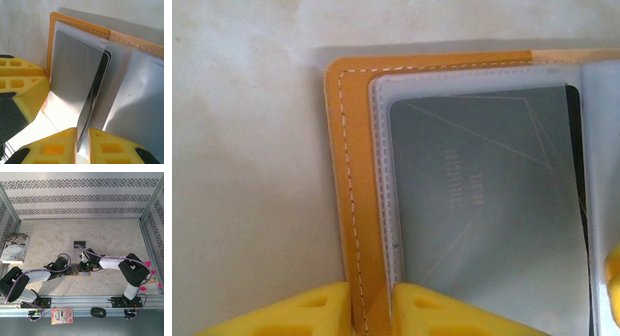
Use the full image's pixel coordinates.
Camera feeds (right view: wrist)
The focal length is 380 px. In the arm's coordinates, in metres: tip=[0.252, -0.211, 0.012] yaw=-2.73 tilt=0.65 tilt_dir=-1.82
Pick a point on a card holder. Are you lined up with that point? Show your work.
Card holder: at (350, 169)
Spot straight below the gripper: (371, 302)
Error right in the image ≈ -0.006 m
Error up in the image ≈ 0.032 m
Image right, in the arm's axes = (cos(yaw), sin(yaw)) = (cos(-2.73), sin(-2.73)) = (-0.916, -0.400)
Image up, in the arm's axes = (-sin(yaw), cos(yaw)) = (0.400, -0.916)
Move = error right × image right + error up × image up = -0.006 × (-0.916, -0.400) + 0.032 × (0.400, -0.916) = (0.018, -0.027) m
Target = tip + move = (0.252, -0.211) + (0.018, -0.027) = (0.270, -0.238) m
Distance to move = √(0.018² + (-0.027)²) = 0.032 m
Lined up (within 0.02 m)? 0.032 ≥ 0.02, so no
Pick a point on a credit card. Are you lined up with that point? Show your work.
Credit card: at (481, 189)
Spot straight below the gripper: (371, 302)
Error right in the image ≈ 0.030 m
Error up in the image ≈ 0.027 m
Image right, in the arm's axes = (cos(yaw), sin(yaw)) = (cos(-2.73), sin(-2.73)) = (-0.916, -0.400)
Image up, in the arm's axes = (-sin(yaw), cos(yaw)) = (0.400, -0.916)
Move = error right × image right + error up × image up = 0.030 × (-0.916, -0.400) + 0.027 × (0.400, -0.916) = (-0.017, -0.037) m
Target = tip + move = (0.252, -0.211) + (-0.017, -0.037) = (0.235, -0.248) m
Distance to move = √((-0.017)² + (-0.037)²) = 0.041 m
Lined up (within 0.02 m)? 0.041 ≥ 0.02, so no
